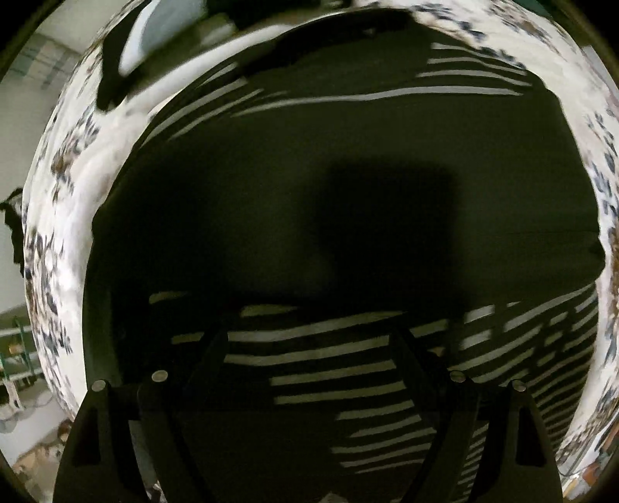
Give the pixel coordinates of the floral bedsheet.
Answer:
[66, 163]

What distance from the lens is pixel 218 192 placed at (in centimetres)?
16.4
